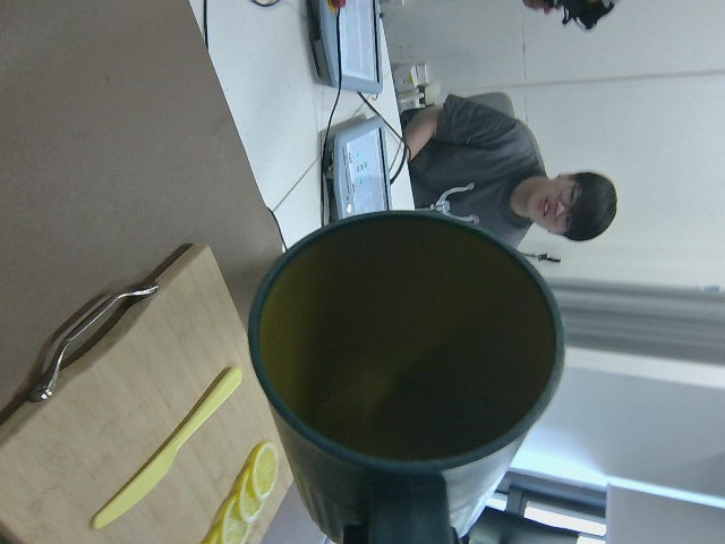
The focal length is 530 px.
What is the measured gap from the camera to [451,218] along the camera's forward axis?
5.62 inches

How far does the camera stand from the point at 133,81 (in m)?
0.39

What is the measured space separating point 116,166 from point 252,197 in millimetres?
175

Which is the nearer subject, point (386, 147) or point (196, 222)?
point (196, 222)

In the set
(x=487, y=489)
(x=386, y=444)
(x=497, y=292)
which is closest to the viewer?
(x=487, y=489)

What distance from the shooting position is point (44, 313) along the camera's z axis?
35.5 centimetres

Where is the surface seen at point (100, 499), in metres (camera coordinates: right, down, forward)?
(-0.203, 0.173, 0.405)

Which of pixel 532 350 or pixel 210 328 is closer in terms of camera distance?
pixel 532 350

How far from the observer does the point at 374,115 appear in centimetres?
103.9

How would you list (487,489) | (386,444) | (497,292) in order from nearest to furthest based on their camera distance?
(487,489) < (497,292) < (386,444)

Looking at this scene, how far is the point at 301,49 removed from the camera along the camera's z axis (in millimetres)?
788

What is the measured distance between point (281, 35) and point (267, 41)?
0.123 ft

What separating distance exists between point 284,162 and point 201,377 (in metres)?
0.40

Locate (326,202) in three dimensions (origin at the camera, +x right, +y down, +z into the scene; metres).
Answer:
(-0.063, -0.128, 0.923)

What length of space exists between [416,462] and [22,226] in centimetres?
33.0

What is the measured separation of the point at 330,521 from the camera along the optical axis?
13.4 centimetres

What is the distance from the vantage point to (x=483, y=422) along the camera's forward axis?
0.16 m

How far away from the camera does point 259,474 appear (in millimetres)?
624

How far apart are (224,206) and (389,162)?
0.66m

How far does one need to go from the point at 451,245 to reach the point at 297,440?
68 mm

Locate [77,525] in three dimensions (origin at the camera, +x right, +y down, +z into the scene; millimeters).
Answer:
(-212, 186, 389)

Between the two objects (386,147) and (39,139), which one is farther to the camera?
(386,147)

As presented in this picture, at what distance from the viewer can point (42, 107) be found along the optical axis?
333 mm
